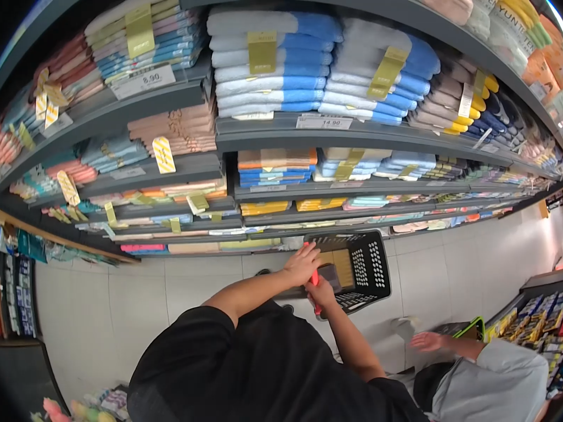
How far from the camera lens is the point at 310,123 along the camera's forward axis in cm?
35.3

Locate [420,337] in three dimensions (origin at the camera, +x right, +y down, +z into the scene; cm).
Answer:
(66.4, 61.5, 75.2)

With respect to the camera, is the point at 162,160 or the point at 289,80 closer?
the point at 289,80

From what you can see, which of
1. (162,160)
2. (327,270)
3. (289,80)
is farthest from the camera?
(327,270)

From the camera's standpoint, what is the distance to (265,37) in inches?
8.87

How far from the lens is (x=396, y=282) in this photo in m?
1.664

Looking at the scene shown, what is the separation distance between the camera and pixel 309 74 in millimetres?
302

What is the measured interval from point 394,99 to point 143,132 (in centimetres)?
49.4

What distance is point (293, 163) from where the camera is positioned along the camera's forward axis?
52.7 cm

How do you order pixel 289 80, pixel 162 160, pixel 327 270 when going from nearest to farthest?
pixel 289 80 → pixel 162 160 → pixel 327 270

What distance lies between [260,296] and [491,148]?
2.634 ft

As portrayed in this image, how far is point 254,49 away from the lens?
0.239 m

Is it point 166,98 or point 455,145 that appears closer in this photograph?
point 166,98

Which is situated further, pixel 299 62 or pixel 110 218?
pixel 110 218

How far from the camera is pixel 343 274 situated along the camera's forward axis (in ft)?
5.020

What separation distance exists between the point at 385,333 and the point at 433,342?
37.41 inches

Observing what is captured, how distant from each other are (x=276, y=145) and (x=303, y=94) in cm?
16.2

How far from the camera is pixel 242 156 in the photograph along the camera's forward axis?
0.504 meters

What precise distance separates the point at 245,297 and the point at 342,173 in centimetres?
41.5

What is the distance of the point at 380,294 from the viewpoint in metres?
1.067

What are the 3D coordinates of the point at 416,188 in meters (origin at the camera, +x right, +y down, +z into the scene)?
(0.504, -0.089, 0.696)

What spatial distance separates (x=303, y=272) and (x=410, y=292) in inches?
64.54

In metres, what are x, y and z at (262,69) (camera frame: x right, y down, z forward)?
(-0.032, -0.214, 0.276)
